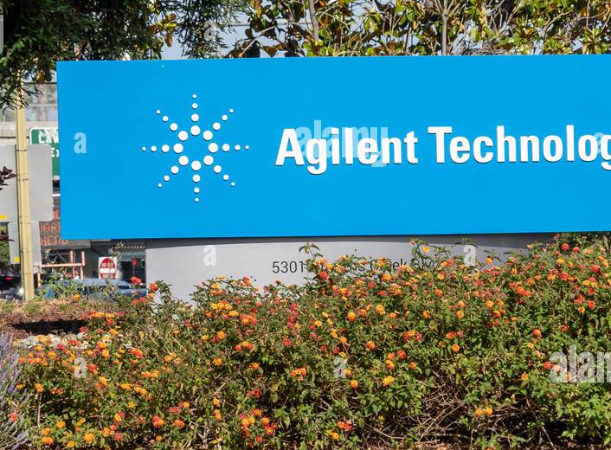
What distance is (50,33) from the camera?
1711cm

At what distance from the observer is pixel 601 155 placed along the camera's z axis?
41.1 ft

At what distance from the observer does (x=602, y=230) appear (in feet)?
41.1

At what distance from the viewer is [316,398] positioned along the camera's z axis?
792cm

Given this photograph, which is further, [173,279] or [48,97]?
[48,97]

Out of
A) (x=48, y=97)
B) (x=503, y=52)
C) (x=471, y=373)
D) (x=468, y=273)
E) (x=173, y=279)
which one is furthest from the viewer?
(x=48, y=97)

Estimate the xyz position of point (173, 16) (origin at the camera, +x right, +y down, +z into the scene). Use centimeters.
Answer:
(-229, -363, 1978)

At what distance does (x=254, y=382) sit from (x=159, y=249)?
486 cm

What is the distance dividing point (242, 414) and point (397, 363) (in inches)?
45.2

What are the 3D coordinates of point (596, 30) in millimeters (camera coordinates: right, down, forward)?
(4575, -3050, 17690)

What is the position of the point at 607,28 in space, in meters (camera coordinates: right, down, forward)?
(4.95, -3.22, 18.42)

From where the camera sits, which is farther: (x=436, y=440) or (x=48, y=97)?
(x=48, y=97)

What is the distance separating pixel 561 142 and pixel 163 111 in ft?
14.4

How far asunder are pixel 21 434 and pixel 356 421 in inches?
90.0

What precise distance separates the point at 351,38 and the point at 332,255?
21.4 ft

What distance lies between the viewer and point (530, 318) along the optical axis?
8256mm

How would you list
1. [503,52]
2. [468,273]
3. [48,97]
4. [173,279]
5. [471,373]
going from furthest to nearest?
[48,97]
[503,52]
[173,279]
[468,273]
[471,373]

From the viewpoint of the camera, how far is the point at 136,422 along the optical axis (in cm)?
777

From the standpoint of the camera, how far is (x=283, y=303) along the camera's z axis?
28.7 feet

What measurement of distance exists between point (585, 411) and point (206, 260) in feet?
19.3

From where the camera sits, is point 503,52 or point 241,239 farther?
point 503,52

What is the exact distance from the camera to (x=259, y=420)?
7.67 metres

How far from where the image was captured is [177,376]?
7.88 m
